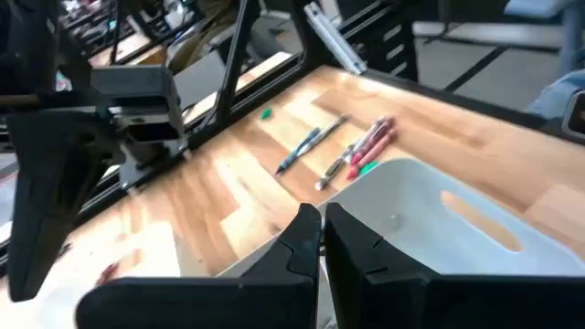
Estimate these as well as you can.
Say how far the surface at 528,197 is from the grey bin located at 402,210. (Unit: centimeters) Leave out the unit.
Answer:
10.7
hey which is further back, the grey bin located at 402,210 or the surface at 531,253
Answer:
grey bin located at 402,210
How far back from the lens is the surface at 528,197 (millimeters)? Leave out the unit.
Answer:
251
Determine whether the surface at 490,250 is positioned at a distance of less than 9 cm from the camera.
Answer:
no
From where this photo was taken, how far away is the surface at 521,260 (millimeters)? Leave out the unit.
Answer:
179
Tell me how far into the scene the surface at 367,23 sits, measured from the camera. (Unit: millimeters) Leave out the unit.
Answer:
595
